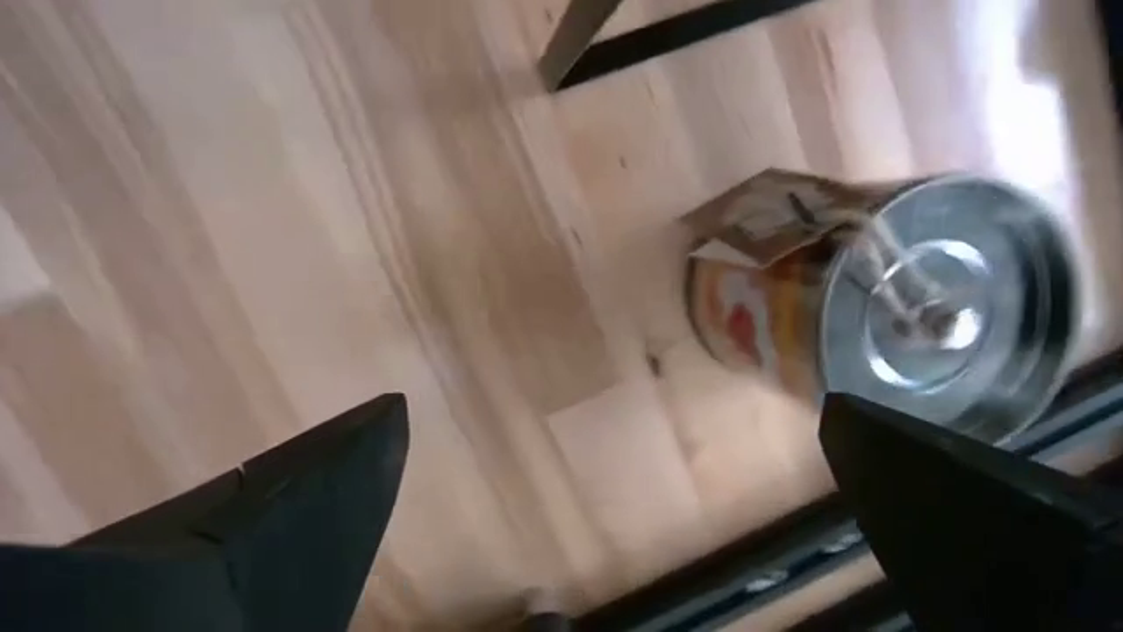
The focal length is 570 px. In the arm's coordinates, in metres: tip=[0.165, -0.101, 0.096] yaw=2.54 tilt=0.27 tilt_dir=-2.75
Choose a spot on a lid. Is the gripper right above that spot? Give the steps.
Lid: at (972, 378)
Spot straight below the gripper: (553, 326)
Gap right in the picture ≈ 0.106 m
Gap up in the picture ≈ -0.004 m
Picture right, in the arm's axes = (cos(yaw), sin(yaw)) = (cos(2.54), sin(2.54)) = (-0.824, 0.566)
Picture up, in the arm's axes = (-sin(yaw), cos(yaw)) = (-0.566, -0.824)
Move = gap right * picture right + gap up * picture up = 0.106 * (-0.824, 0.566) + (-0.004) * (-0.566, -0.824) = (-0.085, 0.063) m
Goal = tip + move = (0.165, -0.101) + (-0.085, 0.063) = (0.080, -0.038) m
Distance to move = sqrt((-0.085)^2 + 0.063^2) = 0.106 m
Lined up (within 0.02 m)? 0.106 >= 0.02, so no
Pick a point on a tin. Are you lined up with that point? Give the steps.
Tin: at (883, 290)
Spot straight below the gripper: (553, 326)
Gap right in the picture ≈ 0.074 m
Gap up in the picture ≈ 0.021 m
Picture right, in the arm's axes = (cos(yaw), sin(yaw)) = (cos(2.54), sin(2.54)) = (-0.824, 0.566)
Picture up, in the arm's axes = (-sin(yaw), cos(yaw)) = (-0.566, -0.824)
Move = gap right * picture right + gap up * picture up = 0.074 * (-0.824, 0.566) + 0.021 * (-0.566, -0.824) = (-0.073, 0.025) m
Goal = tip + move = (0.165, -0.101) + (-0.073, 0.025) = (0.092, -0.076) m
Distance to move = sqrt((-0.073)^2 + 0.025^2) = 0.077 m
Lined up (within 0.02 m)? 0.077 >= 0.02, so no
